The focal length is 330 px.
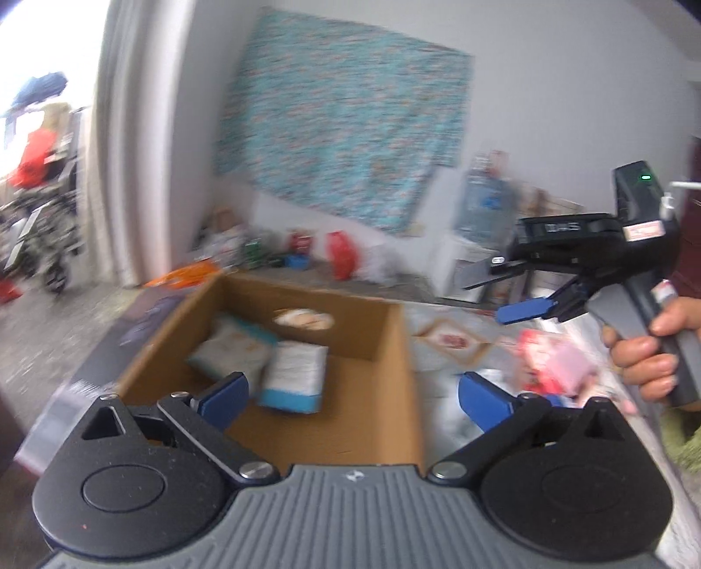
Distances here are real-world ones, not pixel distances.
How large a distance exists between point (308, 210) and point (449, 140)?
910 mm

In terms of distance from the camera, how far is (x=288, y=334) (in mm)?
500

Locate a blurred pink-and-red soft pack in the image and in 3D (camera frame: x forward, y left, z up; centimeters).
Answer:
[552, 359], at (52.7, -36.8, -11.1)

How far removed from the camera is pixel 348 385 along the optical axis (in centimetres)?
46.7

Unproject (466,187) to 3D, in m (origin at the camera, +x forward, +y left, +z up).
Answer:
(1.649, -0.607, 0.614)

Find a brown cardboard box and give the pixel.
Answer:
[403,350]

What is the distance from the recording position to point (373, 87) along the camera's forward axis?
1.52 m

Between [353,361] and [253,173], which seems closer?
[353,361]

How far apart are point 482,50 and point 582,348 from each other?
68.28 inches

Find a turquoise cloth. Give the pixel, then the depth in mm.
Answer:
(341, 131), 1640 mm

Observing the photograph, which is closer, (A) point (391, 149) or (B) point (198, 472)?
(B) point (198, 472)

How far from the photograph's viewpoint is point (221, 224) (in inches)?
68.34

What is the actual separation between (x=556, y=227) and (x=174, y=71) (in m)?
1.56

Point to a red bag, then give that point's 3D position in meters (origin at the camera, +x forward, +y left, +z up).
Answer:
(341, 254), at (1.798, 0.075, 0.254)

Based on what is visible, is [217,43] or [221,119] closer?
[217,43]

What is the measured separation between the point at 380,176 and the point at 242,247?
86.9 cm

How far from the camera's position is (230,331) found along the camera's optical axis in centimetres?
44.4

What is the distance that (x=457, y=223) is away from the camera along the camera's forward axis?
1728mm

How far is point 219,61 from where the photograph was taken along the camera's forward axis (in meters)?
1.31

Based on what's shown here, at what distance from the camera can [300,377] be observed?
422 mm

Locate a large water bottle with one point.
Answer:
(482, 205)

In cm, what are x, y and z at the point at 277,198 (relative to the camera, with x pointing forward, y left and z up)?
(182.0, 45.7, 59.9)
